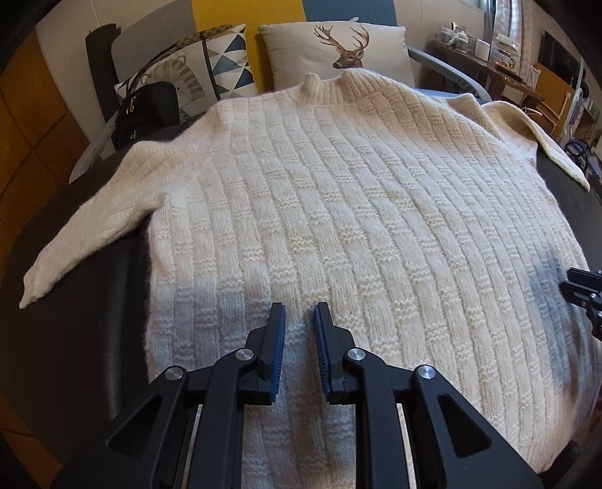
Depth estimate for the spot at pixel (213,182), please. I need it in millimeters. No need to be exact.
I'd say 191 mm.

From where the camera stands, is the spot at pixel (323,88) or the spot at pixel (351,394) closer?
The nearer one is the spot at pixel (351,394).

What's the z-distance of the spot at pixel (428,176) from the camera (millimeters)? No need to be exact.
The camera is 173 mm from the spot at pixel (428,176).

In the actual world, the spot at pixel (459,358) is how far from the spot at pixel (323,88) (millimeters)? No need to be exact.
Around 305 mm, point to point.

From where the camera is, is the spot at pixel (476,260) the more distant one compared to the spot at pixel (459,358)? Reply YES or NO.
YES

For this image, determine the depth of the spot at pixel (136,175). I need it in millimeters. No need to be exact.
216 mm, roughly.

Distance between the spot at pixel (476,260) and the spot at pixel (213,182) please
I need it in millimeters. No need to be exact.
Roughly 225 mm.

